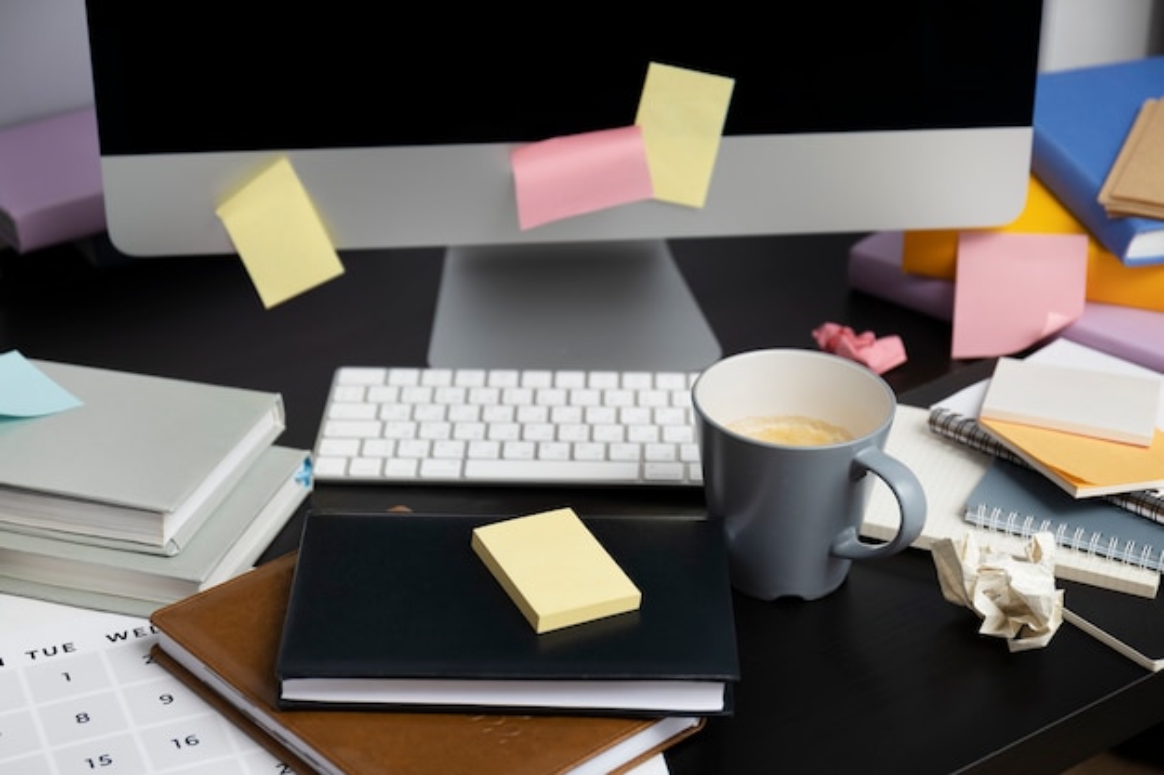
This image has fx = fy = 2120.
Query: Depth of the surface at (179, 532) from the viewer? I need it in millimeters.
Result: ~1073 millimeters
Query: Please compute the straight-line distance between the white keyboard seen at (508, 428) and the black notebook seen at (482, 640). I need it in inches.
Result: ~8.9 inches
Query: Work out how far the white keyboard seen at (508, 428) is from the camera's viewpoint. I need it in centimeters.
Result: ~119.0 centimeters
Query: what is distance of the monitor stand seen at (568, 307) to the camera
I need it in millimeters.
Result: ~1319 millimeters
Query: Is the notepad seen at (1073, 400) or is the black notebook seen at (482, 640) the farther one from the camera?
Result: The notepad
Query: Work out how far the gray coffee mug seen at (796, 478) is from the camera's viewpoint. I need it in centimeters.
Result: ~103.8 centimeters
